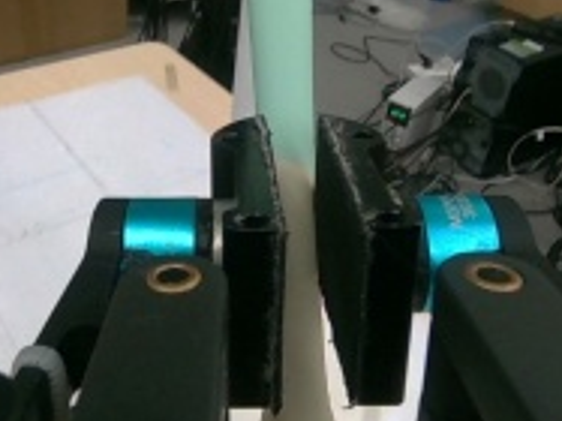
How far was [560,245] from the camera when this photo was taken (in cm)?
150.4

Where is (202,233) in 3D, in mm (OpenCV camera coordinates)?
(-10, 3, 85)

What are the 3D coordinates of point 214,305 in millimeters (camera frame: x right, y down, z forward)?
(-7, 9, 64)

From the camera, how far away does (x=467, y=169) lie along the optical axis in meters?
1.842

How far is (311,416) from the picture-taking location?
9.8 cm

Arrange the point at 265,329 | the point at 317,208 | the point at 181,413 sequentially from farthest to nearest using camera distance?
the point at 317,208, the point at 265,329, the point at 181,413

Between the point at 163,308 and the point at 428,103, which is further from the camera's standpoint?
the point at 428,103

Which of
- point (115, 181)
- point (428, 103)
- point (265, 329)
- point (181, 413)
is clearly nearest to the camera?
point (181, 413)

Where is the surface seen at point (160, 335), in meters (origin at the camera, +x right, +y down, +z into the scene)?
(-0.011, 0.011, 0.060)

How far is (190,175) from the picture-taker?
59.9 cm

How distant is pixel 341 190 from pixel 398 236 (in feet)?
0.046

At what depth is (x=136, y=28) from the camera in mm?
2331

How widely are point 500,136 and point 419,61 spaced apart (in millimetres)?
762

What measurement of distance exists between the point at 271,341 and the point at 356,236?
1.6 centimetres

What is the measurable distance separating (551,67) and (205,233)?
1754 millimetres

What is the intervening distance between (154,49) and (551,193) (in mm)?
1337

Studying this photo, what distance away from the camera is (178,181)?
0.589 meters

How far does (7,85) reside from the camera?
713 mm

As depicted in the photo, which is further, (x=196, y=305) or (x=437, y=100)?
(x=437, y=100)

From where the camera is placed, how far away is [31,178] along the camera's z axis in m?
0.567

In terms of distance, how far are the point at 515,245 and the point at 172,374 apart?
0.050m

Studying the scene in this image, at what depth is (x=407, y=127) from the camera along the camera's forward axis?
72.98 inches

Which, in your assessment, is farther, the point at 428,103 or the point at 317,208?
the point at 428,103
